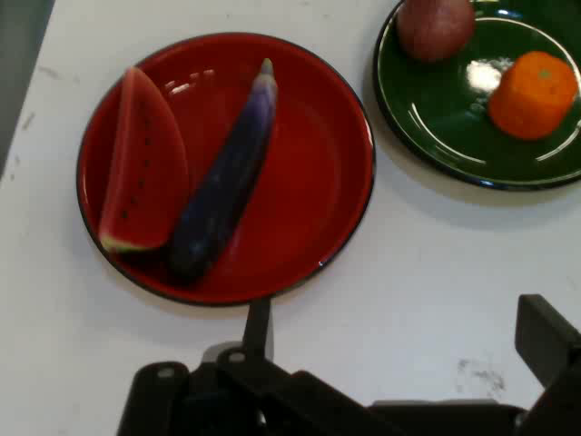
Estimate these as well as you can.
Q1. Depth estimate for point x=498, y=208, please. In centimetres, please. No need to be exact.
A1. Roughly 45 centimetres from the viewpoint.

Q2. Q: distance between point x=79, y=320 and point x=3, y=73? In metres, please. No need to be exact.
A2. It comes to 0.53 metres.

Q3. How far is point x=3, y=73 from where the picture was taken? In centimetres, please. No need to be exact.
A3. Somewhere near 80 centimetres.

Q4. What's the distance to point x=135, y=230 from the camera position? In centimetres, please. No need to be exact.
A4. Point x=135, y=230 sits about 39 centimetres away.

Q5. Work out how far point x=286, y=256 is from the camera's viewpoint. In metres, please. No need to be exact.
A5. Roughly 0.44 metres.

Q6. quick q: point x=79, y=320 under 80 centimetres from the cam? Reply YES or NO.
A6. YES

